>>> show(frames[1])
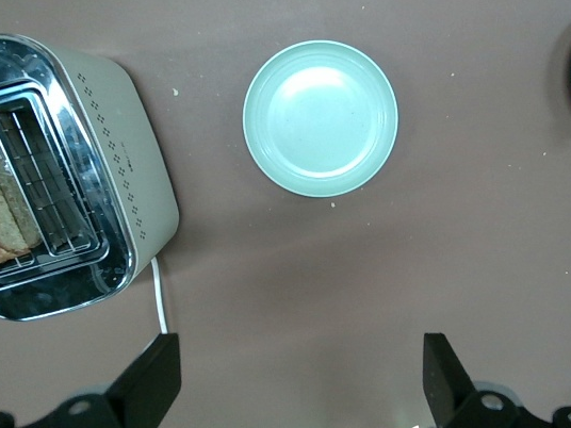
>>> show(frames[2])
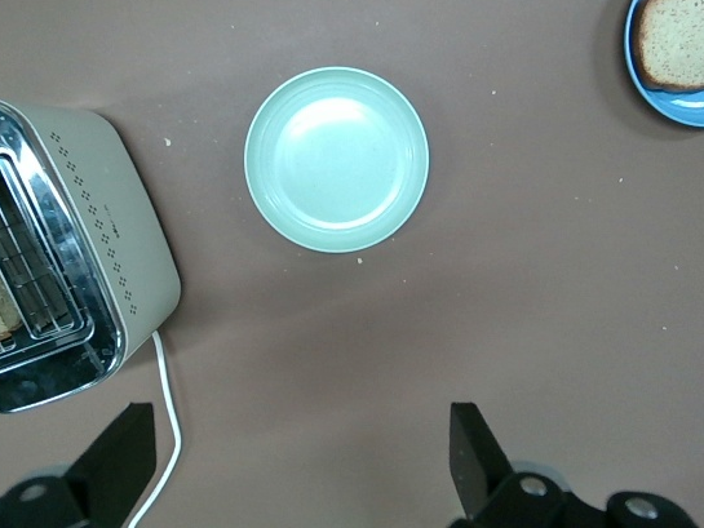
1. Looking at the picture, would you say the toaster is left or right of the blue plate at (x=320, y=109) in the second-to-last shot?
left
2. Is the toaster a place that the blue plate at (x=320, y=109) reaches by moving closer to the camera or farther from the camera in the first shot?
closer
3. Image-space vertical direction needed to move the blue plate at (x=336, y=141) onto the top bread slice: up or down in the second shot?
up
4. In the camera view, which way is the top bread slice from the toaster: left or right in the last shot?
right
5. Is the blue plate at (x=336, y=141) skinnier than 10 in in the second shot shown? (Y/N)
Y
